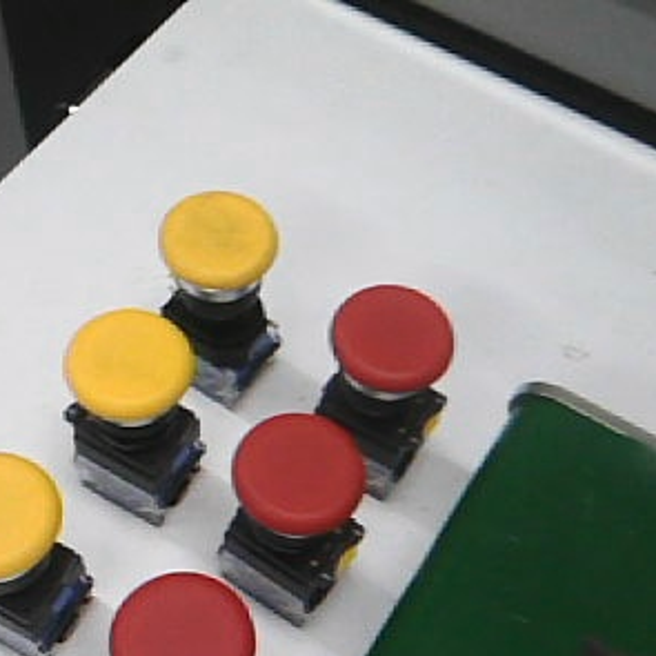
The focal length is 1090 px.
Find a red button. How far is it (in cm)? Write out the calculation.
Position in the image: (183, 632)
Edge pixels: (110, 643), (254, 643)
Size in pixels = 254 − 110 = 144 px
Actual size ≈ 3.7 cm
Distance from the camera = focal length × actual size ÷ size in pixels = 1090 × 3.7 ÷ 144 = 28.0 cm
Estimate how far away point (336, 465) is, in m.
0.304
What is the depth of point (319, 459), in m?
0.304
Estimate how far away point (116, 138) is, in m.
0.458
